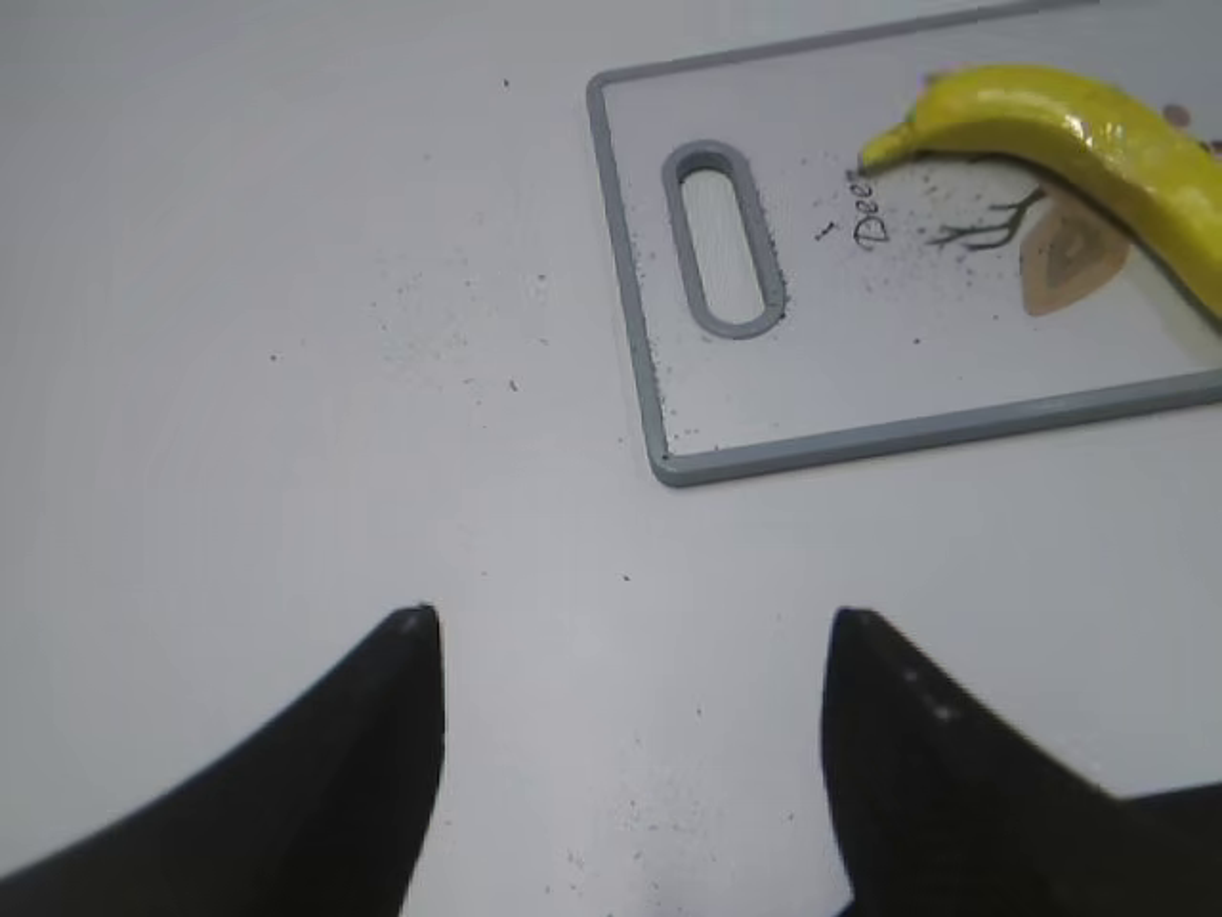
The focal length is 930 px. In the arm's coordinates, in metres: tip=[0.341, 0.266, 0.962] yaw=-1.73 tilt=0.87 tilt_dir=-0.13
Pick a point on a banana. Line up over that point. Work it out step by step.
Banana: pixel (1089, 132)
Spot straight below the gripper: (646, 844)
Gap right in the picture ≈ 0.179 m
Gap up in the picture ≈ 0.261 m
Picture right, in the arm's axes = (cos(yaw), sin(yaw)) = (cos(-1.73), sin(-1.73)) = (-0.159, -0.987)
Picture up, in the arm's axes = (-sin(yaw), cos(yaw)) = (0.987, -0.159)
Move = gap right × picture right + gap up × picture up = 0.179 × (-0.159, -0.987) + 0.261 × (0.987, -0.159) = (0.229, -0.218) m
New position = tip + move = (0.341, 0.266) + (0.229, -0.218) = (0.570, 0.048) m
Distance to move = √(0.229² + (-0.218)²) = 0.316 m
Already lined up (within 0.02 m)? 0.316 ≥ 0.02, so no
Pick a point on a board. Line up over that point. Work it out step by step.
Board: pixel (821, 384)
Spot straight below the gripper: (646, 844)
Gap right in the picture ≈ 0.069 m
Gap up in the picture ≈ 0.164 m
Picture right, in the arm's axes = (cos(yaw), sin(yaw)) = (cos(-1.73), sin(-1.73)) = (-0.159, -0.987)
Picture up, in the arm's axes = (-sin(yaw), cos(yaw)) = (0.987, -0.159)
Move = gap right × picture right + gap up × picture up = 0.069 × (-0.159, -0.987) + 0.164 × (0.987, -0.159) = (0.151, -0.094) m
New position = tip + move = (0.341, 0.266) + (0.151, -0.094) = (0.492, 0.172) m
Distance to move = √(0.151² + (-0.094)²) = 0.178 m
Already lined up (within 0.02 m)? 0.178 ≥ 0.02, so no
